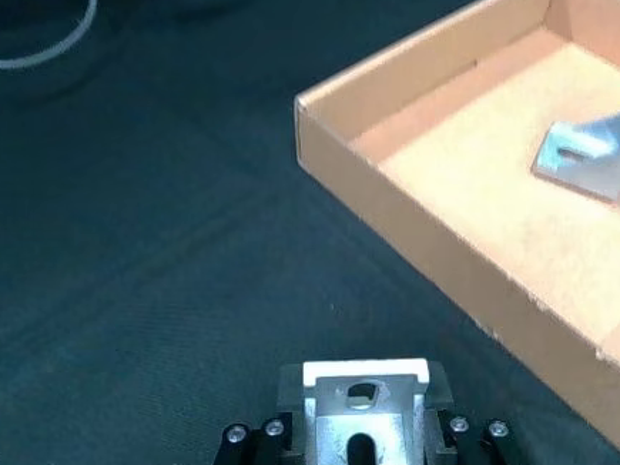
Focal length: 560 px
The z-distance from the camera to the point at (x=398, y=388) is 17 cm.
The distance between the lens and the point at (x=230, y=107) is 30 cm.
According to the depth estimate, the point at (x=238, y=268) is 24 cm from the camera.
